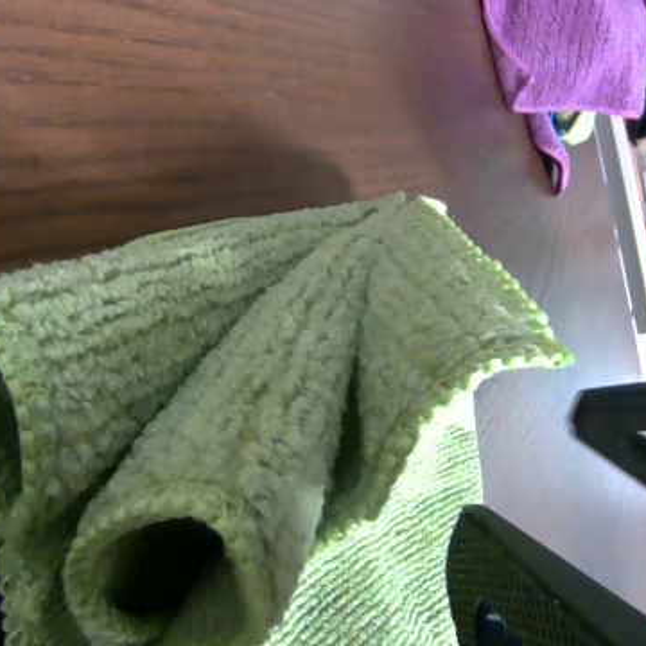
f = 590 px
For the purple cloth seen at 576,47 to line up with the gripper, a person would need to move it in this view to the left.
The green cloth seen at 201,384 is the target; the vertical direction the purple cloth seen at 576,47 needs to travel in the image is down.
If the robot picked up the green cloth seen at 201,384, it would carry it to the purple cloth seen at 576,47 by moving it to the right in the frame.
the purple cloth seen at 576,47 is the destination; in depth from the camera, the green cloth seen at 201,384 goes farther
